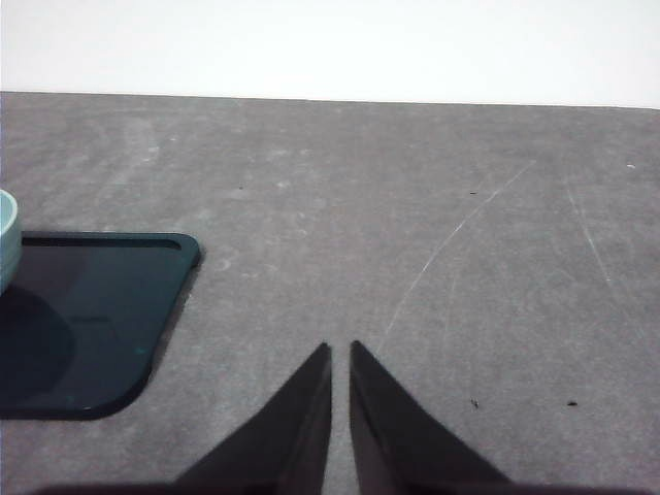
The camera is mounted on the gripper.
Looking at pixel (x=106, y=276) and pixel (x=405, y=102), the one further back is pixel (x=405, y=102).
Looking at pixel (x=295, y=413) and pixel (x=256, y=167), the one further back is pixel (x=256, y=167).
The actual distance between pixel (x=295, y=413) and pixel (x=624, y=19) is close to 742mm.
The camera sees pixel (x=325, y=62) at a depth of 661mm.
